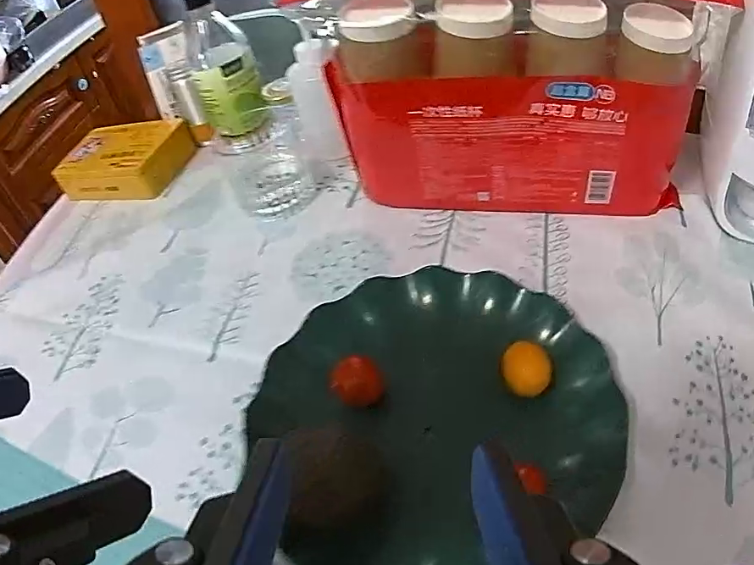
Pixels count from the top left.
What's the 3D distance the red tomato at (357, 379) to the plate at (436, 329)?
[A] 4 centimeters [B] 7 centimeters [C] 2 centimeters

B

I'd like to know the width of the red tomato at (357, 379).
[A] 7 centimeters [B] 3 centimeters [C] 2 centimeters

B

